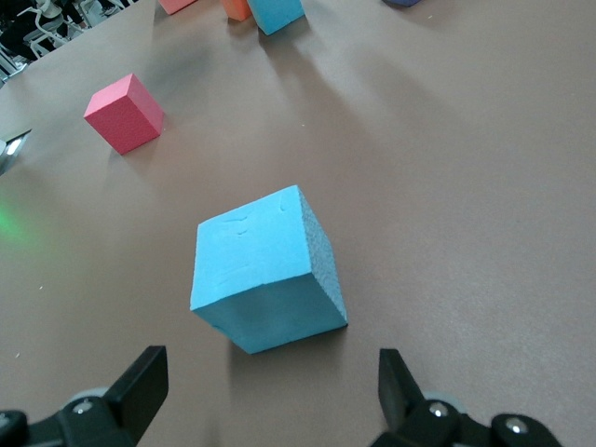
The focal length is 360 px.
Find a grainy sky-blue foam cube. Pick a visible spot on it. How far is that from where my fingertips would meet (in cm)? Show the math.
Where the fingertips would meet: at (276, 356), depth ≈ 16.4 cm
Grainy sky-blue foam cube: at (265, 284), depth ≈ 16.5 cm
Ahead = object depth − fingertip depth = 16.5 − 16.4 = 0.1 cm
Right of the fingertips ≈ -0.5 cm
Down from the fingertips ≈ -3.2 cm
Straight-line distance = √(ahead² + right² + down²) = √(0.1² + (-0.5)² + (-3.2)²) = 3.2 cm
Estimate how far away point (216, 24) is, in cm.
62.6
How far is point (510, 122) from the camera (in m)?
0.247
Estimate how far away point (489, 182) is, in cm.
22.5
